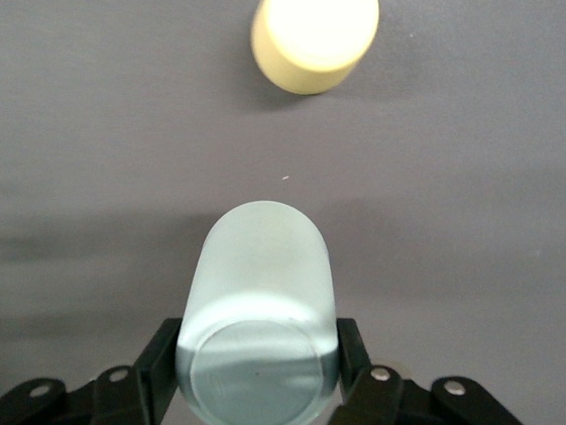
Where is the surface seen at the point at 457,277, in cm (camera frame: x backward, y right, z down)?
(-32.8, 14.6, 5.4)

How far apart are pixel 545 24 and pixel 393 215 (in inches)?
6.85

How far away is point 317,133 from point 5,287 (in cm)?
28.0

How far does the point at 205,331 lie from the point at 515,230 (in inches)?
11.51

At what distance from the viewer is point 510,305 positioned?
0.34 m

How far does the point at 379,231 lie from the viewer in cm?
31.5

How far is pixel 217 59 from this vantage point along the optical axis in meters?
0.28

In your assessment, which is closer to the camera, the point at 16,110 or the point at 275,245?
the point at 275,245

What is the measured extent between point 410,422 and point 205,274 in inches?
3.17

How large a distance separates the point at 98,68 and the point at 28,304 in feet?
0.66

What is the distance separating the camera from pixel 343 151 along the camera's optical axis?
0.974 ft

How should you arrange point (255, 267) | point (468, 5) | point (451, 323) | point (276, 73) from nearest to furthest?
point (255, 267) → point (276, 73) → point (468, 5) → point (451, 323)

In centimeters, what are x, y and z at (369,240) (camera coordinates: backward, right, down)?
(-31.6, 7.0, 2.3)

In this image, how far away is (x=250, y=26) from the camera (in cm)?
27.1

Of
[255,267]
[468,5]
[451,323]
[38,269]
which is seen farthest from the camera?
[451,323]

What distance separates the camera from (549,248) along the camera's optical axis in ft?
1.06

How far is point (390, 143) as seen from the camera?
0.974ft

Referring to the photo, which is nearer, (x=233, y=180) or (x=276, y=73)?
(x=276, y=73)

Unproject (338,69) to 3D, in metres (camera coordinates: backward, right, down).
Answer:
(-0.209, 0.030, -0.077)

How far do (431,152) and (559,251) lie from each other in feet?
0.47

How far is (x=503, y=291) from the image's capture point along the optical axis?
333 millimetres

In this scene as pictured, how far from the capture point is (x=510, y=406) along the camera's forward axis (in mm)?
364

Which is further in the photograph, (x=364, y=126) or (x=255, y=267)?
(x=364, y=126)
